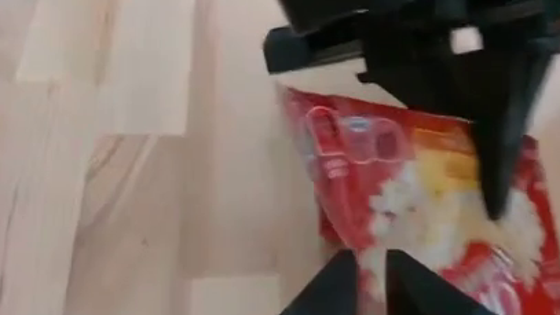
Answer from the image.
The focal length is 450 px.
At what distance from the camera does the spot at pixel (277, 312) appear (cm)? 19.6cm
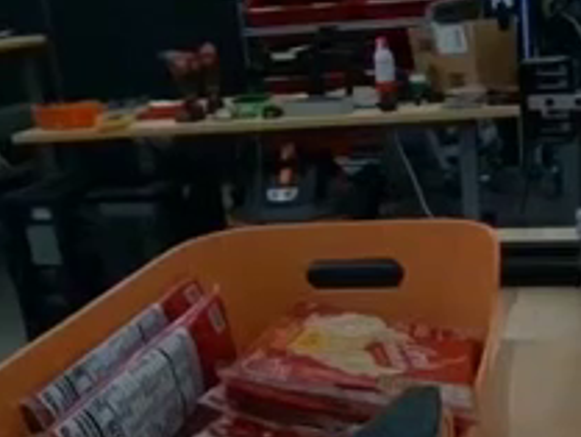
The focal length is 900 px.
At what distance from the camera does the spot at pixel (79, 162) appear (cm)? 368.4cm
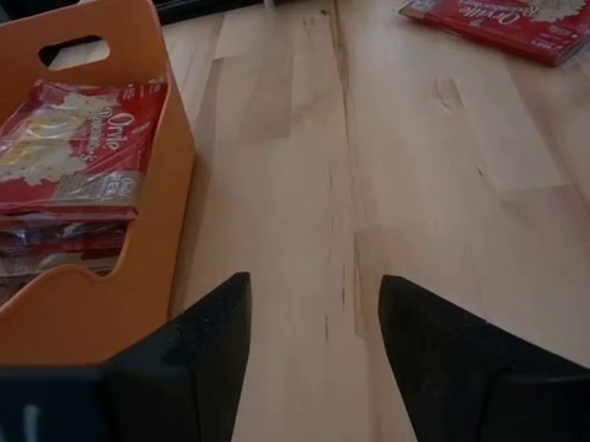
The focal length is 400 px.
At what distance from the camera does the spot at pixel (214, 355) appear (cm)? 6.6cm
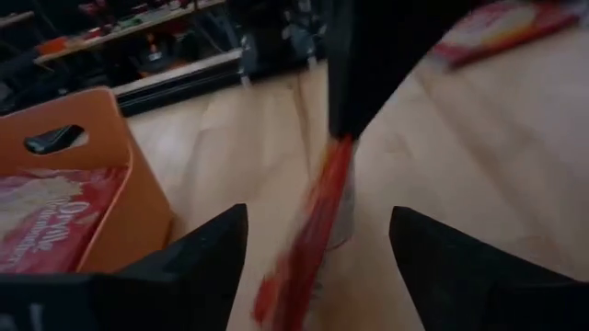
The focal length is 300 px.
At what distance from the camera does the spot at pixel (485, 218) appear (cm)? 19.6cm
